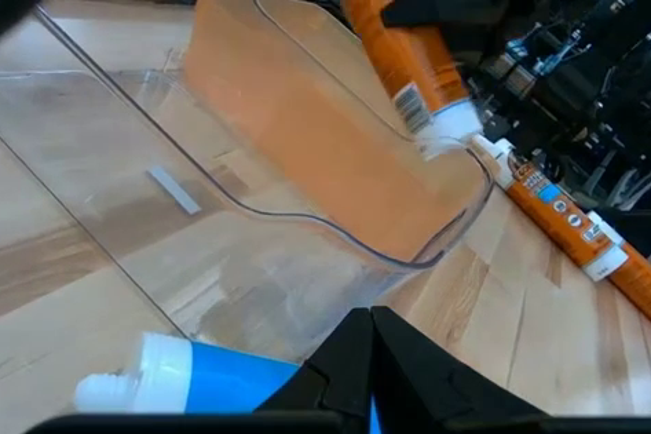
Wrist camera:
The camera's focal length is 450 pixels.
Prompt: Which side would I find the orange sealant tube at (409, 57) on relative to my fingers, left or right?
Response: Right.

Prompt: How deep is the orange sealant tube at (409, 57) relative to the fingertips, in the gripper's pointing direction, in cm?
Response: 22.3cm.

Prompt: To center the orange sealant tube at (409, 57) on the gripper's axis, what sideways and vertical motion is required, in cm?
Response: 4.0cm to the right; 7.6cm up.

